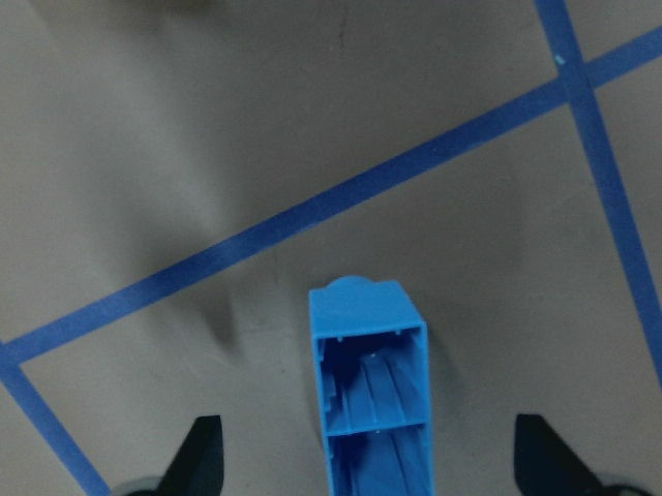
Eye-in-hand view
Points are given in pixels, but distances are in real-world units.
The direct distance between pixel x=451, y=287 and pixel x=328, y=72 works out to 3.7 in.
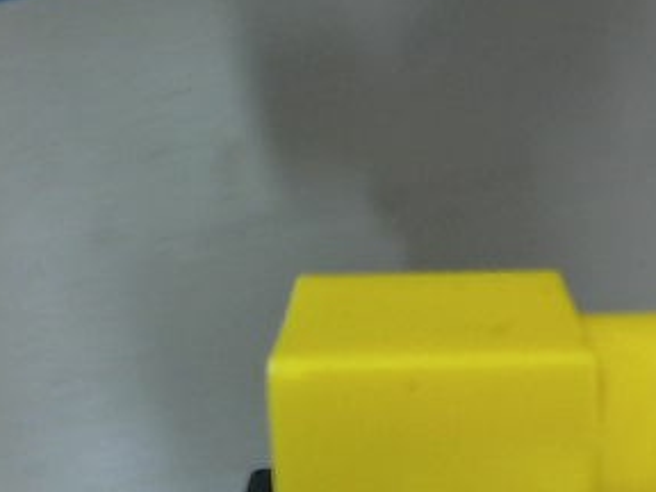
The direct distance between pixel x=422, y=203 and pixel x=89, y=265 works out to 3.1 in.
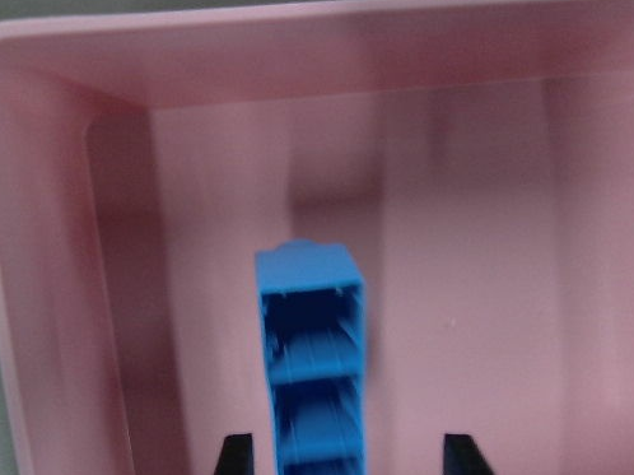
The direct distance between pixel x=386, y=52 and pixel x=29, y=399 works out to 6.6 in.
